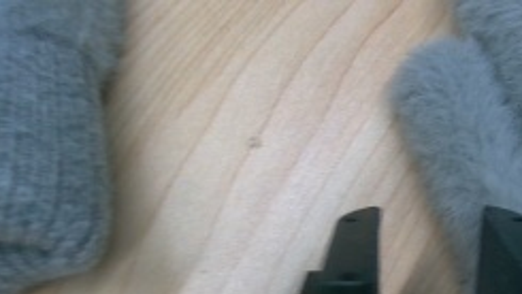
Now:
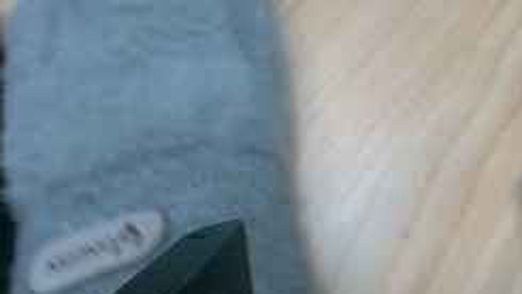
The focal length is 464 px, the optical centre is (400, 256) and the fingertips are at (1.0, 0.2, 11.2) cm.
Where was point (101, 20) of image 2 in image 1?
out of view
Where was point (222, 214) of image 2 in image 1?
out of view
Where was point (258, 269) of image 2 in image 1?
[1, 157]
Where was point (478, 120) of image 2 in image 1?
[348, 18]
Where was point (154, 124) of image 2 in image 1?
out of view
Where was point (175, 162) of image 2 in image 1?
out of view
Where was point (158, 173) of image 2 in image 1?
out of view
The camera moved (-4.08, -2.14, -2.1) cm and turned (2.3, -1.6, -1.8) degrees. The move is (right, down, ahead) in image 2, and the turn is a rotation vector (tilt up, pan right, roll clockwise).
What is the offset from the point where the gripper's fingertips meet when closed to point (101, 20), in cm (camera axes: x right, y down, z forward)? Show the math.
Same point in image 1: out of view, so can't triangulate
Depth ≈ 16.0 cm
Right of the camera ≈ -10.5 cm
Down from the camera ≈ -8.2 cm
From the fingertips = (right, down, depth) - fingertips = (-10.5, -8.2, 16.0) - (1.0, 0.2, 11.2) = (-11.5, -8.4, 4.8) cm
Would closing now pinch that exact spot? no
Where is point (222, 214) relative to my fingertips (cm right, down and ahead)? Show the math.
Same point in image 1: out of view, so can't triangulate
Depth ≈ 12.1 cm
Right of the camera = (x - centre x) × depth / focal length = (222 - 400) × 12.1 / 464 = -4.6 cm
Down from the camera = (y - centre y) × depth / focal length = (214 - 256) × 12.1 / 464 = -1.1 cm
From the fingertips = (right, down, depth) - fingertips = (-4.6, -1.1, 12.1) - (1.0, 0.2, 11.2) = (-5.6, -1.3, 0.9) cm
Would closing now pinch that exact spot? no
